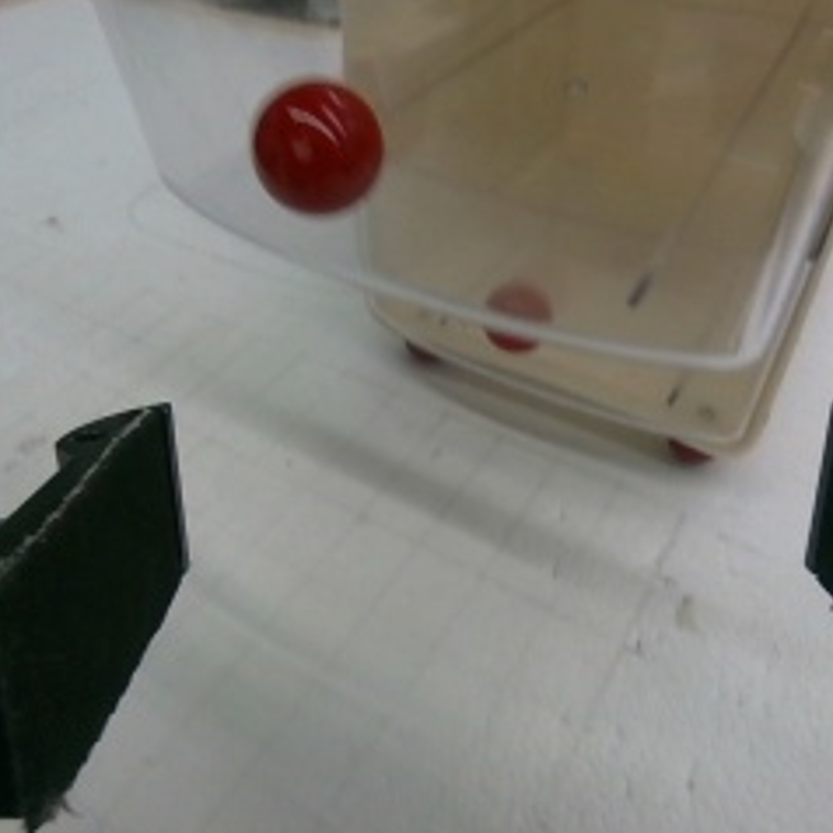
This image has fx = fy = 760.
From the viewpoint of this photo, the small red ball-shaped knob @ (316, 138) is 95mm away.
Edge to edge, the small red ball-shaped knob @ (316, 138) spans 17mm.
